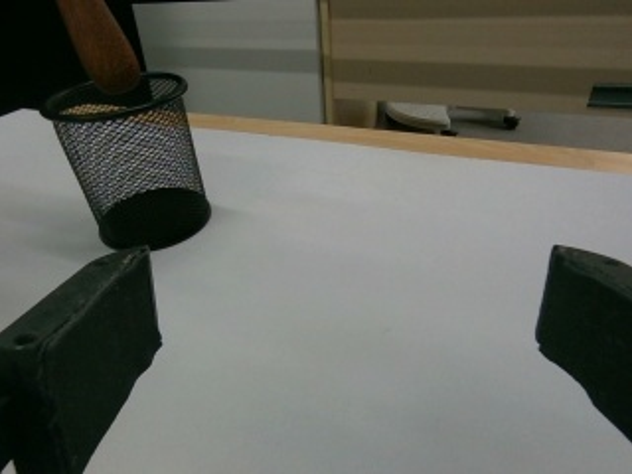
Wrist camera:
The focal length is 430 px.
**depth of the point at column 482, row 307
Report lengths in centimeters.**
23.1 centimeters from the camera.

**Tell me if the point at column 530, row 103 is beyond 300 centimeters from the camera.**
no

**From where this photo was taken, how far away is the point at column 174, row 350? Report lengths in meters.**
0.218 meters or so.

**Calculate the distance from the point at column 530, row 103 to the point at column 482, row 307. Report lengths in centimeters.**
approx 128.2 centimeters

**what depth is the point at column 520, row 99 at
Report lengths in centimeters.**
Estimated at 130.3 centimeters.

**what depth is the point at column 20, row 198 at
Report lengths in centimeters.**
It's roughly 37.1 centimeters from the lens.

